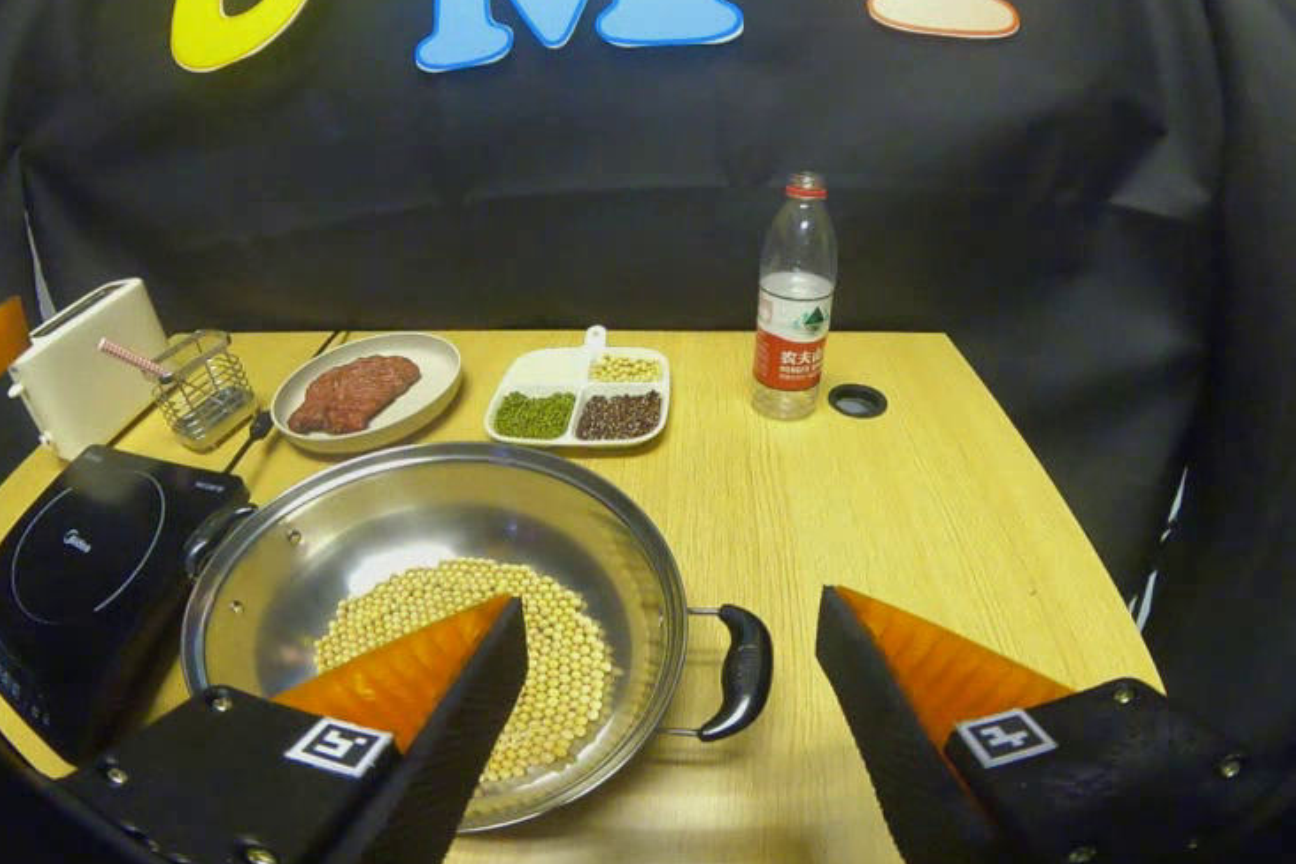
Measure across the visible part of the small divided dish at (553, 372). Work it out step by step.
Physical span ≈ 16.4 cm
Edge pixels: (498, 387), (670, 387)
Span in the image = 670 - 498 = 172 px
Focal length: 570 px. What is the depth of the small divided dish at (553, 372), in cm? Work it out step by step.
Distance from the camera = focal length * physical span / span in the image = 570 * 16.4 / 172 = 54.3 cm
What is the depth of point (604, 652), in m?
0.26
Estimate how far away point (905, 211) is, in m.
0.54
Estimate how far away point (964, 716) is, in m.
0.07
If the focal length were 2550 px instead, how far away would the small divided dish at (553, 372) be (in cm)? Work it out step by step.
Distance from the camera = focal length * physical span / span in the image = 2550 * 16.4 / 172 = 243.1 cm
